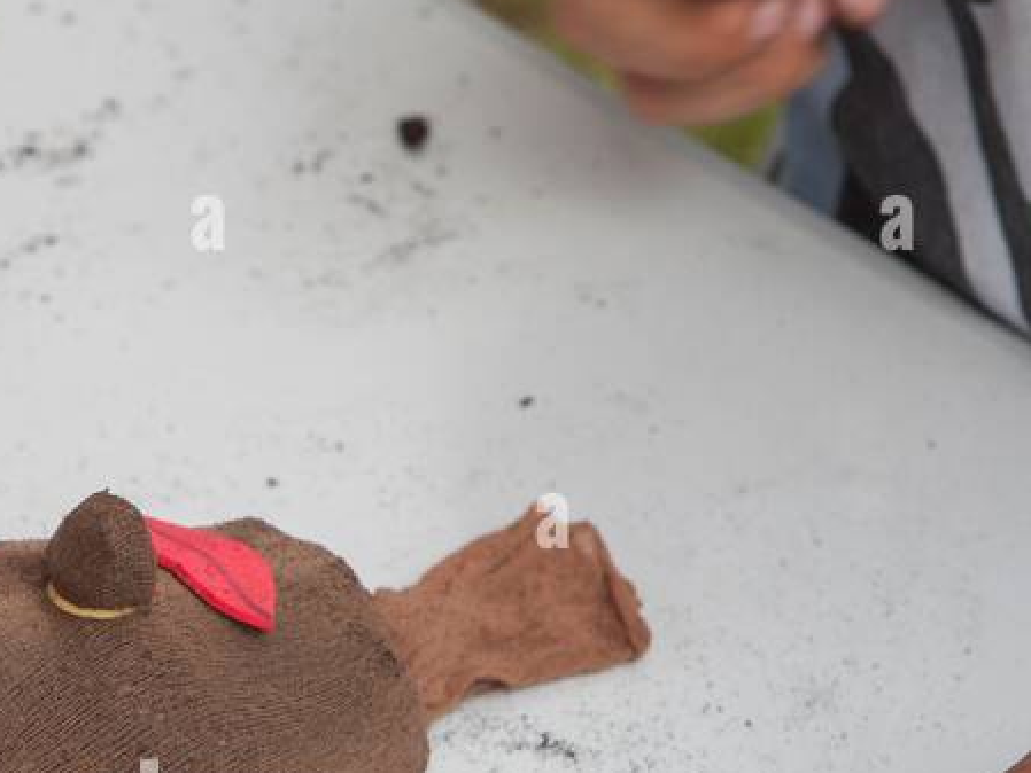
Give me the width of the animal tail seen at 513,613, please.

1.0 inches

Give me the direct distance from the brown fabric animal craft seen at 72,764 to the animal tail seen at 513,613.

4.7 inches

